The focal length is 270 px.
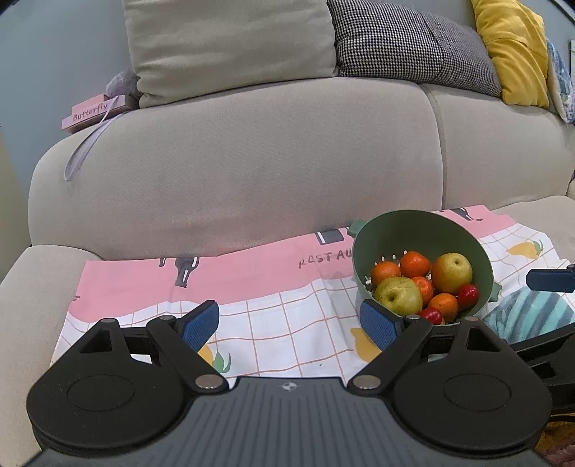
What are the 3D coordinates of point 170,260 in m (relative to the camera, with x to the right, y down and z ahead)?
(-0.219, 0.042, 0.460)

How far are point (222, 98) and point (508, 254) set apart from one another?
58.6 cm

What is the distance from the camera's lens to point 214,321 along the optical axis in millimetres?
125

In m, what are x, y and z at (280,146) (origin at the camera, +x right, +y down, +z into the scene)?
(-0.017, -0.157, 0.448)

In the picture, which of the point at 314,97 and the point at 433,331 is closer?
the point at 433,331

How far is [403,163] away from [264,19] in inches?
15.37

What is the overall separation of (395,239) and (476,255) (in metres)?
0.13

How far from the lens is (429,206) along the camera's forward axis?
1.701 ft

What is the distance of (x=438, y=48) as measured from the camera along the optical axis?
1.397 ft

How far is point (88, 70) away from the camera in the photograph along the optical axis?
451 millimetres

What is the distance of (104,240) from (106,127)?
23.2cm

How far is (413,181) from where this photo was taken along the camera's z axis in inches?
19.52

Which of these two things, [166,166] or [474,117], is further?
[474,117]

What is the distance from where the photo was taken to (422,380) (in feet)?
0.19

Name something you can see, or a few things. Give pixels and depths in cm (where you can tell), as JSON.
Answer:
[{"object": "beige sofa backrest", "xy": [252, 162], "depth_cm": 44.8}, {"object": "striped teal cloth", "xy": [525, 316]}, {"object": "green colander bowl", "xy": [424, 223], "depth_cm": 37.1}, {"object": "pink-and-white checked cloth", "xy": [273, 316], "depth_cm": 35.2}]

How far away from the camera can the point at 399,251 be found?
0.41m

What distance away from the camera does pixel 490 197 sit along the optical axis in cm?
53.2

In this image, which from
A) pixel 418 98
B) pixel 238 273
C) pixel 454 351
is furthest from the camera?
pixel 418 98
